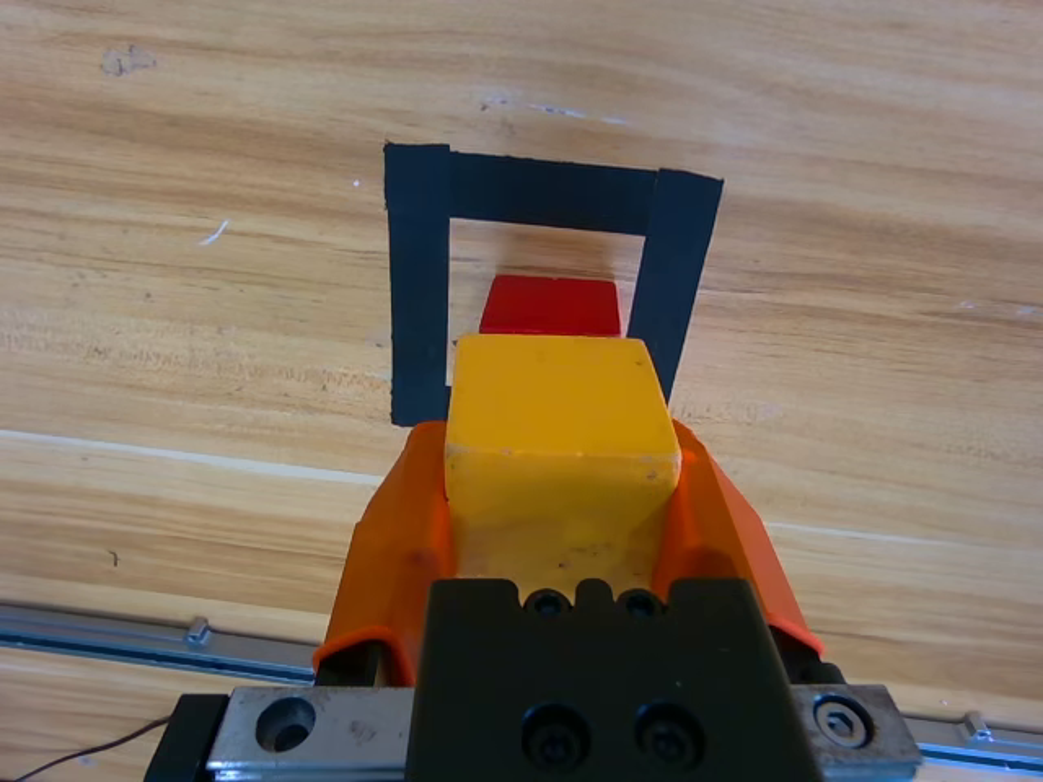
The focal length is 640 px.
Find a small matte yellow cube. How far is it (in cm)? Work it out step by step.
Location: (563, 452)
Edges: (445, 463), (678, 469)
Size in the image = sqrt((678 - 445)^2 + (469 - 463)^2) = 233 px
Actual size: about 4.4 cm
Distance = focal length * actual size / size in the image = 640 * 4.4 / 233 = 12.1 cm
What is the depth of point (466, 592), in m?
0.083
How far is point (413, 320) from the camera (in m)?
0.223
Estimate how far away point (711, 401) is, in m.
0.230
